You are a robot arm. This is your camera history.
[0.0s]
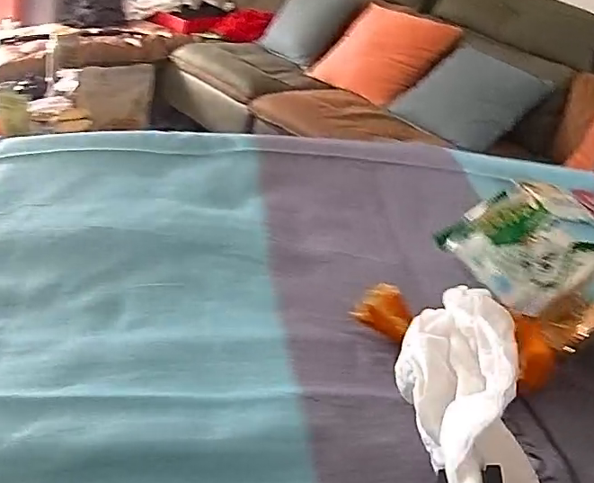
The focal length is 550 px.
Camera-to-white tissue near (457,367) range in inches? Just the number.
5.0

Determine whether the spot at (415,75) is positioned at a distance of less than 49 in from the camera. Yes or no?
no

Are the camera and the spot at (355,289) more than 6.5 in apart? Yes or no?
yes

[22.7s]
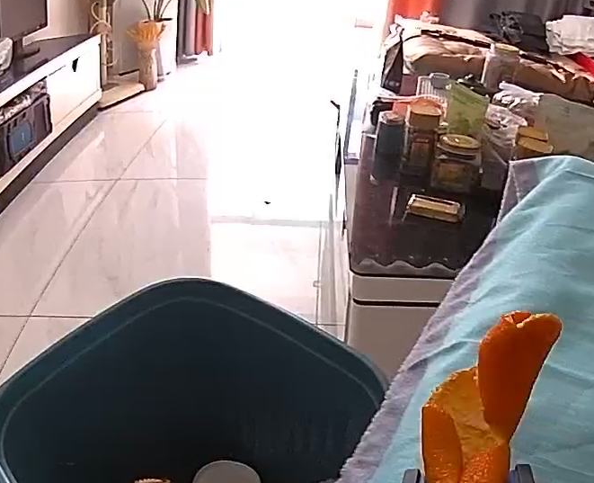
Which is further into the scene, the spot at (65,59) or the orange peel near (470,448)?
spot at (65,59)

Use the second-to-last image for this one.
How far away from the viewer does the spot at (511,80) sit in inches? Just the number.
64.9

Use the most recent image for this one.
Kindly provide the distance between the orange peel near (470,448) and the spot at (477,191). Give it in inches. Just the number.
42.7

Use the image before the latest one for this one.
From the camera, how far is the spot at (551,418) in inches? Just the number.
8.2

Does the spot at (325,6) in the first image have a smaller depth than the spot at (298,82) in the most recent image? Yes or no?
yes

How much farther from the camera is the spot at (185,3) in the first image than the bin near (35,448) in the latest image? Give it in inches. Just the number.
97.7

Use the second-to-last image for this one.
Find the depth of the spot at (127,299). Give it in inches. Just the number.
9.4

